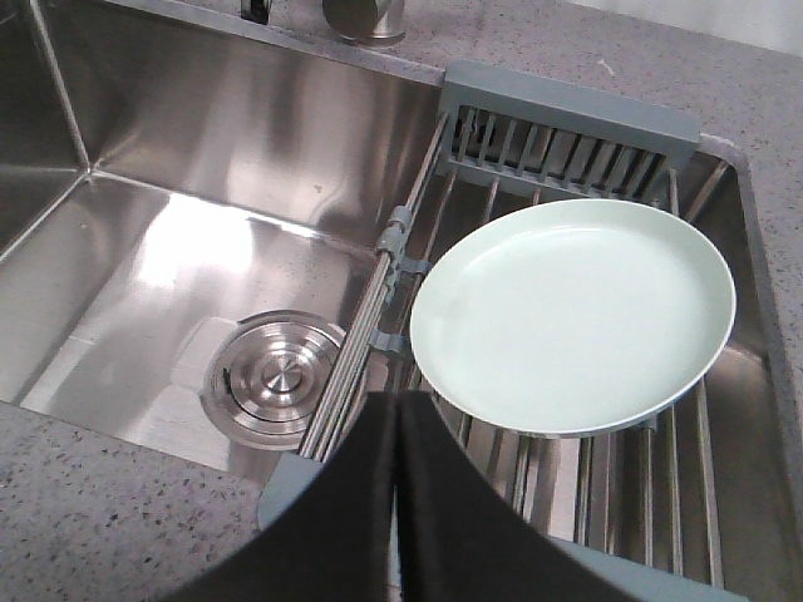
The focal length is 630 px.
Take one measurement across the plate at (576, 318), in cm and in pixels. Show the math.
Actual span: about 17.8 cm
Edges: (410, 318), (733, 318)
Span in the image = 733 - 410 = 323 px
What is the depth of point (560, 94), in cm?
47.8
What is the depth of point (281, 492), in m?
0.250
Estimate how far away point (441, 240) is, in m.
0.545
